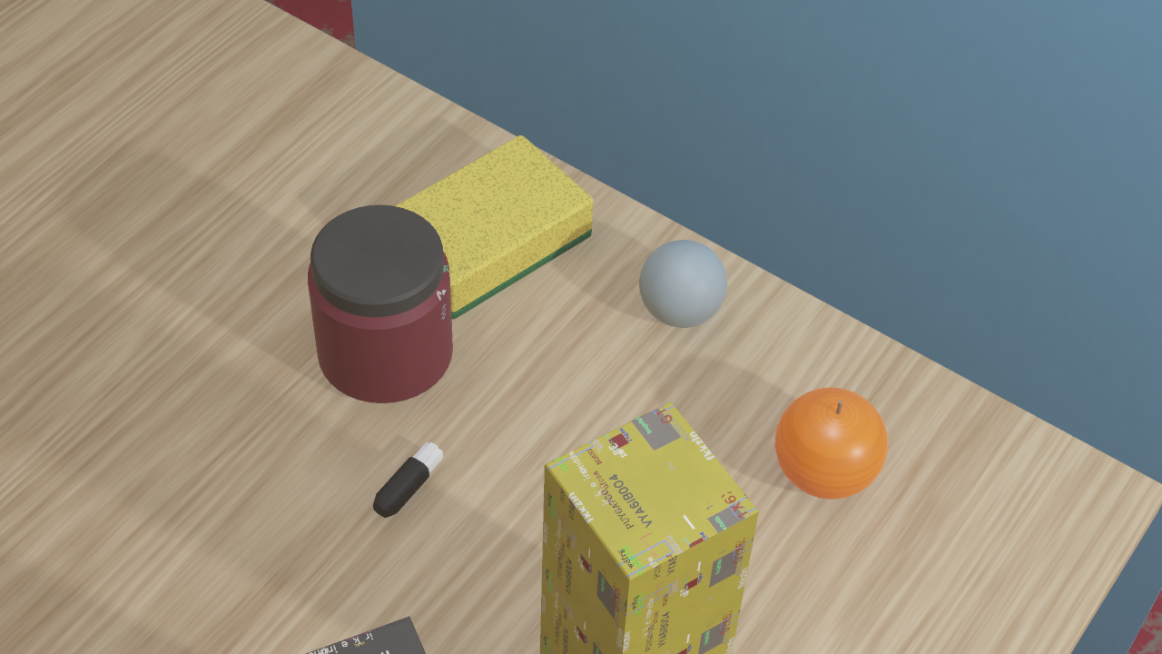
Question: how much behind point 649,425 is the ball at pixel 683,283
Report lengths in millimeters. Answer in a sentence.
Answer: The ball at pixel 683,283 sits 247 millimetres further back.

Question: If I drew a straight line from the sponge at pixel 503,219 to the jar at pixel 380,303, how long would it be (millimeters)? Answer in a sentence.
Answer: That's roughly 147 millimetres.

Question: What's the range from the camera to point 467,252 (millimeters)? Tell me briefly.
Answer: Estimated at 1125 millimetres.

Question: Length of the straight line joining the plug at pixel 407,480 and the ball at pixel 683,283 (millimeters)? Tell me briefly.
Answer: Close to 203 millimetres.

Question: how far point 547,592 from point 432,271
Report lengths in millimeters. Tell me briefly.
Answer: Approximately 213 millimetres.

